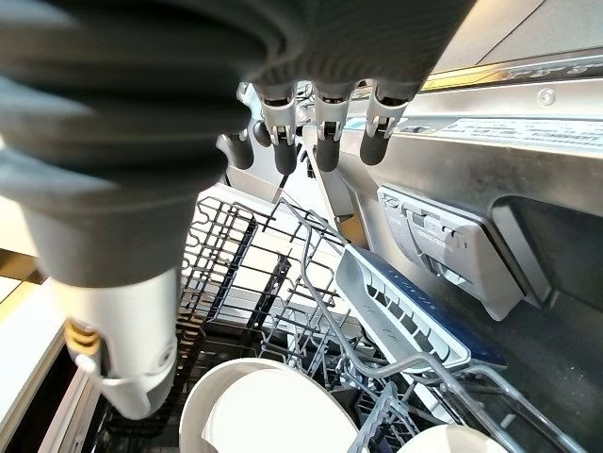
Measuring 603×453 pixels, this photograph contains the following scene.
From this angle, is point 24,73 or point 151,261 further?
point 151,261

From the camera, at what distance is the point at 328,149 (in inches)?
7.10

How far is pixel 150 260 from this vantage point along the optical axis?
6.3 centimetres

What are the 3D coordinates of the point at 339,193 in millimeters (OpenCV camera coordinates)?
(91, -82, 518)

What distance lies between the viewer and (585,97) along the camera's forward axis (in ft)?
0.408

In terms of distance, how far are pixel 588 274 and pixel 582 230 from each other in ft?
0.100

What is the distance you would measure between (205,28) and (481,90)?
0.596 feet

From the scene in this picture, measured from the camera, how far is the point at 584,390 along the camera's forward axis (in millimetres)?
210

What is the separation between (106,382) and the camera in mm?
79

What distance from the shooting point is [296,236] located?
51.1 centimetres

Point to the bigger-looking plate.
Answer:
[268, 410]

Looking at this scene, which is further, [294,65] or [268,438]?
[268,438]

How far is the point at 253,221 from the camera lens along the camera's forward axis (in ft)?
1.636

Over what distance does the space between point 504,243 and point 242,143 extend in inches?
6.94

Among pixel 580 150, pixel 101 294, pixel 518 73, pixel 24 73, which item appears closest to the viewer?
pixel 24 73

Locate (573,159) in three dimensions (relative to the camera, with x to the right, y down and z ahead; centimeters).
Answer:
(11.1, -3.2, 11.5)

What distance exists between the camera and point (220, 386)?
36.0 cm

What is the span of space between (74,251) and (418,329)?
26.5 centimetres
